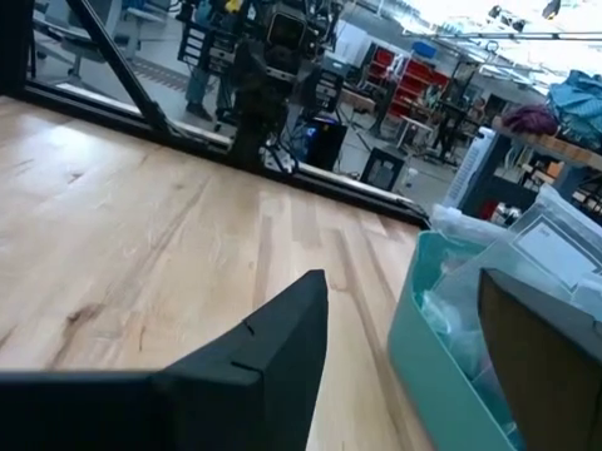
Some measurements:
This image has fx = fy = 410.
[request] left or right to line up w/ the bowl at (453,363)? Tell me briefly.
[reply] Compared with the jaws, the bowl at (453,363) is off to the right.
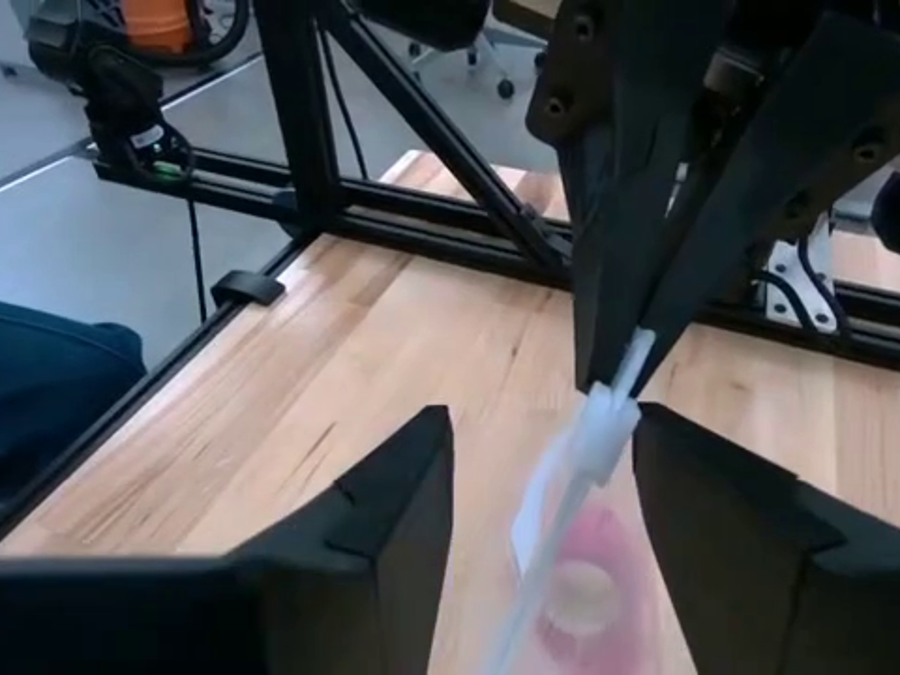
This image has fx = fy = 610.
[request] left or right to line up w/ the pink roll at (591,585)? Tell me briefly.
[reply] Compared with the jaws, the pink roll at (591,585) is off to the right.
